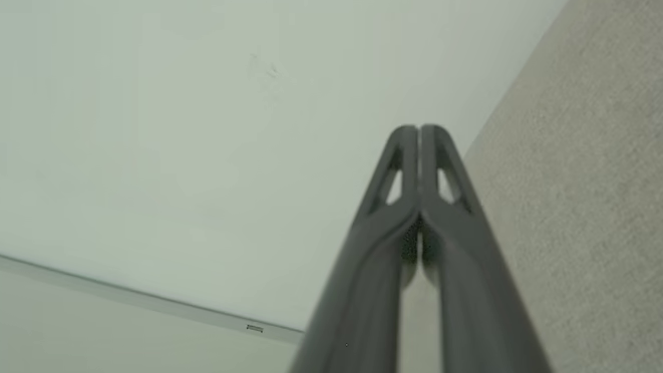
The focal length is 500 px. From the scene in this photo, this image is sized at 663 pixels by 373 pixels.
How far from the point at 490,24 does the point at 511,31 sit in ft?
0.09

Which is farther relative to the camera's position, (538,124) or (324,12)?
(324,12)

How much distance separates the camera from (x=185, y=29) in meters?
0.65

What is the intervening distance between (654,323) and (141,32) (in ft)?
2.15

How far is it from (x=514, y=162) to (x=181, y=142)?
54.4cm

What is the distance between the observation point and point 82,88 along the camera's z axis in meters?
0.74

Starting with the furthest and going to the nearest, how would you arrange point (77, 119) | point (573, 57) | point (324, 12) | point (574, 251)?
point (77, 119)
point (324, 12)
point (573, 57)
point (574, 251)

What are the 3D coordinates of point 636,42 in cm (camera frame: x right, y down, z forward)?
(17.3, -8.0, 25.0)

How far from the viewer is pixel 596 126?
0.27 meters

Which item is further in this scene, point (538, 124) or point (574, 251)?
point (538, 124)

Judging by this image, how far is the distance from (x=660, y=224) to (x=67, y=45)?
0.73 metres

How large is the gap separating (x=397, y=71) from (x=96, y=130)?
456 mm

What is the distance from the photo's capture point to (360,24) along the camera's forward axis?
62.1cm

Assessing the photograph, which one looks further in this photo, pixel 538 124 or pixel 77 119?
pixel 77 119

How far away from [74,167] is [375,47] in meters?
0.52

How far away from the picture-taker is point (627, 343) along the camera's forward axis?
209 millimetres

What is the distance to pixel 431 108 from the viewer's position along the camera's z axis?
0.68 meters

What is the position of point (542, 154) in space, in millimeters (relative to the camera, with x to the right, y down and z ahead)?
(148, -21, 331)

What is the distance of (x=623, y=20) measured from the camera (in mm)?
272

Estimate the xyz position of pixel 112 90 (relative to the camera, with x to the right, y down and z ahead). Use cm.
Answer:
(-30.2, -13.6, 73.2)

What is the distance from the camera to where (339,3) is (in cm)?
60.6

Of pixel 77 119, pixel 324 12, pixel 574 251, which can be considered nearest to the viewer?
pixel 574 251

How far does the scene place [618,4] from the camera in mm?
282
